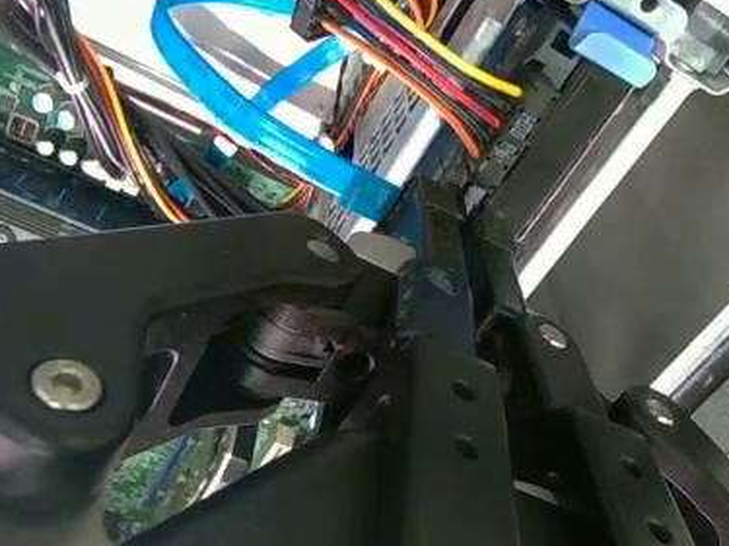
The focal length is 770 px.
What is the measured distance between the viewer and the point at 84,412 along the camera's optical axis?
0.072m

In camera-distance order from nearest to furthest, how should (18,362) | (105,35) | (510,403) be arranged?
(18,362) → (510,403) → (105,35)

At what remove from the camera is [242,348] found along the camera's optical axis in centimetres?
11.2

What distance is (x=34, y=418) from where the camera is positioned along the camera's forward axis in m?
0.069

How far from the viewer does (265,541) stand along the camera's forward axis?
0.236ft

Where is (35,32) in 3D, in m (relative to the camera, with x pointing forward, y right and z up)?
(0.230, -0.096, 0.071)

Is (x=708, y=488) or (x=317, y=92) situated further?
(x=317, y=92)

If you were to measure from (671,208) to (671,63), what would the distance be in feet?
0.324

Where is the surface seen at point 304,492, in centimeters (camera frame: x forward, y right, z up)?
(7.9, -0.6, -2.2)

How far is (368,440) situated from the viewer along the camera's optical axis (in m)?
0.089

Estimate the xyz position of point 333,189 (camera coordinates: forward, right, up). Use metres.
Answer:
(0.166, -0.006, 0.018)

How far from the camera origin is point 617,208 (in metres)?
0.274

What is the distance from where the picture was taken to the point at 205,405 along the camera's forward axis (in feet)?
0.365

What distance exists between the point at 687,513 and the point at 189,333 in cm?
7.4

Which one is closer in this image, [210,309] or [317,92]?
[210,309]

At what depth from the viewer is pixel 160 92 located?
30.1 cm

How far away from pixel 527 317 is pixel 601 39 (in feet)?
0.180

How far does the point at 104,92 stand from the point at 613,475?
0.206 metres

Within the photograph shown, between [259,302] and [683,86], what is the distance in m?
0.103

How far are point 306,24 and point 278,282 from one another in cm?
7.6

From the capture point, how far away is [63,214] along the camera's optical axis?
29.8 cm

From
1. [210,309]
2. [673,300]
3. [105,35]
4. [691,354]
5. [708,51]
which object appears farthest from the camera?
[105,35]

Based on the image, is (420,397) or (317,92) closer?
(420,397)
